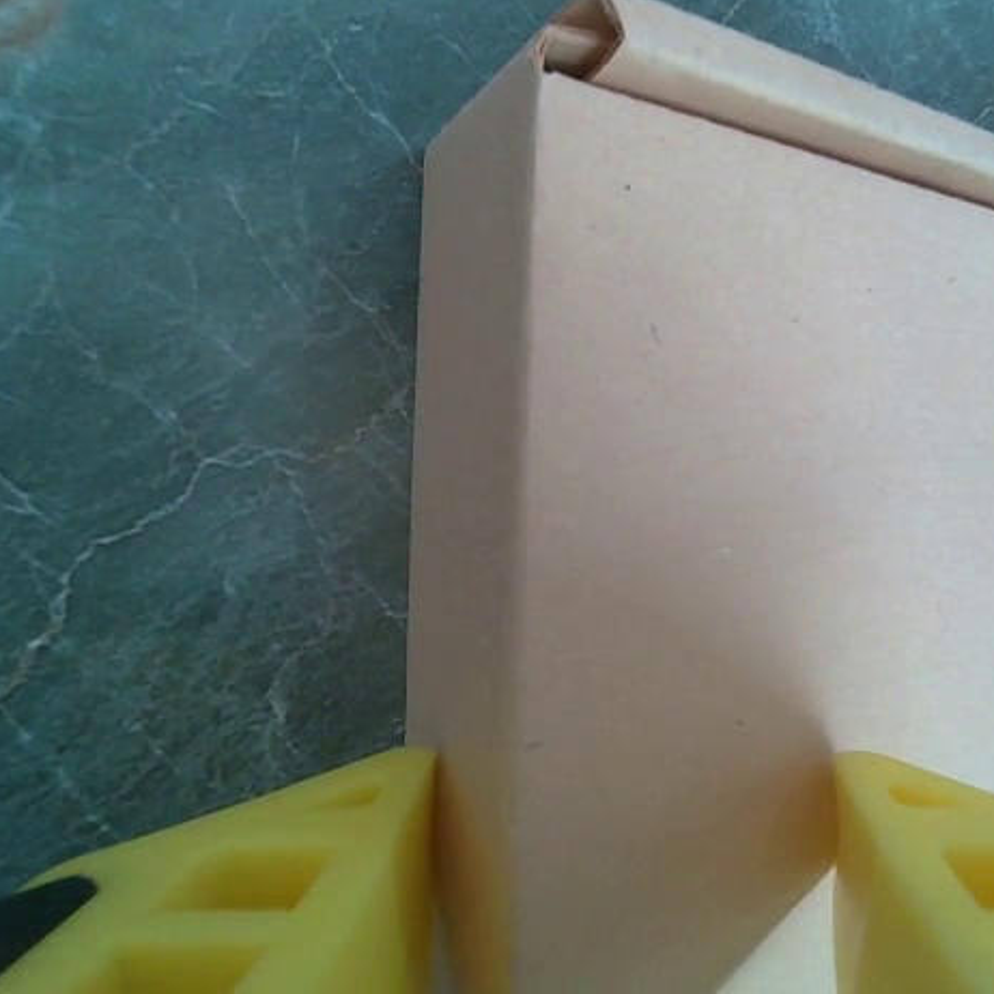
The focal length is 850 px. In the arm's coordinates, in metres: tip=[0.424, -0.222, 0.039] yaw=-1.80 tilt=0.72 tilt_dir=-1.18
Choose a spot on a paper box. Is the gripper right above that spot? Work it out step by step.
Paper box: pixel (803, 455)
Spot straight below the gripper: (630, 792)
Offset right in the picture ≈ 0.014 m
Offset up in the picture ≈ 0.037 m
Picture right, in the arm's axes = (cos(yaw), sin(yaw)) = (cos(-1.80), sin(-1.80)) = (-0.227, -0.974)
Picture up, in the arm's axes = (-sin(yaw), cos(yaw)) = (0.974, -0.227)
Move = offset right × picture right + offset up × picture up = 0.014 × (-0.227, -0.974) + 0.037 × (0.974, -0.227) = (0.033, -0.022) m
Goal = tip + move = (0.424, -0.222) + (0.033, -0.022) = (0.457, -0.244) m
Distance to move = √(0.033² + (-0.022)²) = 0.040 m
Lined up (within 0.02 m)? 0.040 ≥ 0.02, so no
